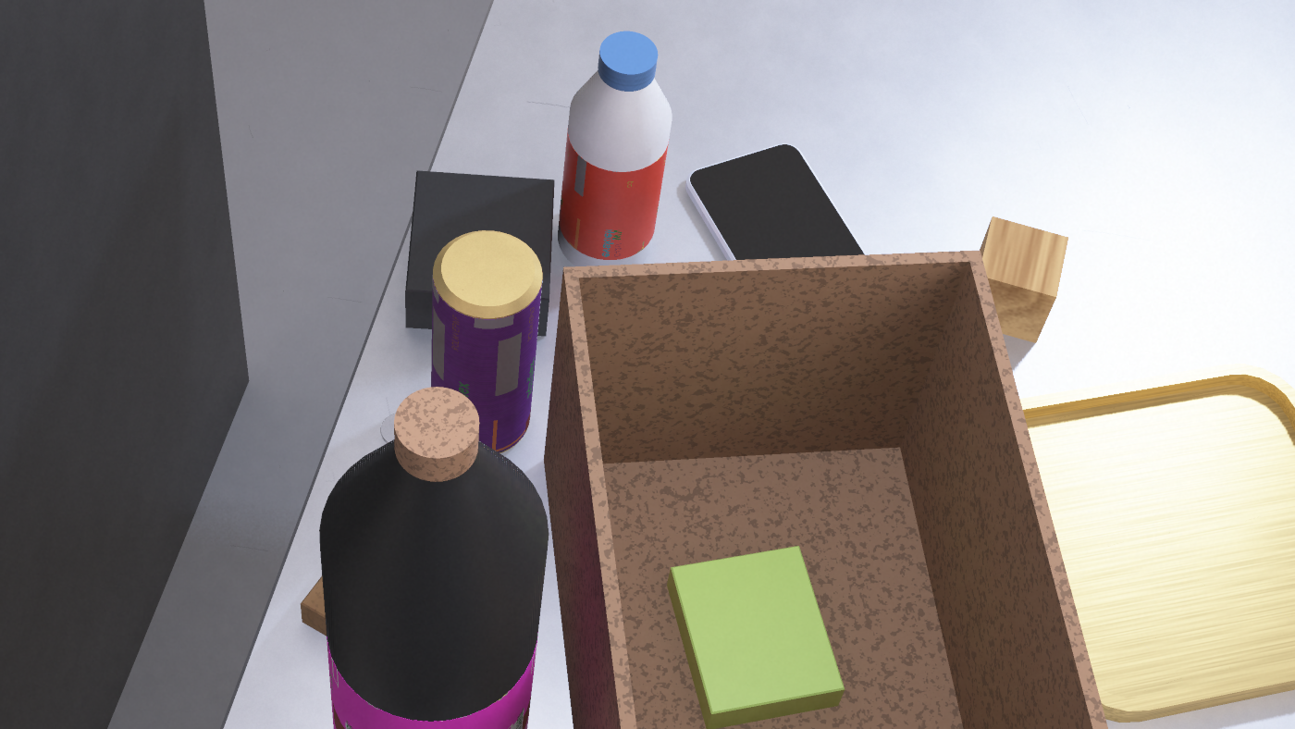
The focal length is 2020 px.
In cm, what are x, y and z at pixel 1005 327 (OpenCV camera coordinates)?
(20.3, -2.1, 114.6)

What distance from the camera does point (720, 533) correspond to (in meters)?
1.056

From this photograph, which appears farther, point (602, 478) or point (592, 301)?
point (592, 301)

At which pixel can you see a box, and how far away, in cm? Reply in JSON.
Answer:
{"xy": [754, 637], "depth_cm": 100.1}

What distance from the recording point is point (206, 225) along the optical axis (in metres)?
1.746

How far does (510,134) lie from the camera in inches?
47.23

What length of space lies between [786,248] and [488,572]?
45.6 cm

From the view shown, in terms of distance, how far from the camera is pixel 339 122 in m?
2.232

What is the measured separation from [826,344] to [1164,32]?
1.423 feet

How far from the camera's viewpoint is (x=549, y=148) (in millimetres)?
1197

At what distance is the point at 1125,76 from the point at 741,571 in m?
0.459

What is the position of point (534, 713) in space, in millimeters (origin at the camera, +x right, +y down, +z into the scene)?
(-56, 171, 992)

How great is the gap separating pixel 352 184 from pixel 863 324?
4.187ft

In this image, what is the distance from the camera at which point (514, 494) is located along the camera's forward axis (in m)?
0.761

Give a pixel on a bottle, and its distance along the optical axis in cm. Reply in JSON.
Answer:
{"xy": [615, 157], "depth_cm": 106.2}

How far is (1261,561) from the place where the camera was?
1.079 meters

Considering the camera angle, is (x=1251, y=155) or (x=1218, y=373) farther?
(x=1251, y=155)

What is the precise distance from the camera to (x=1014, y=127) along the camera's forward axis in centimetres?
124.2

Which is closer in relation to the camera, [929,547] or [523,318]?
[523,318]
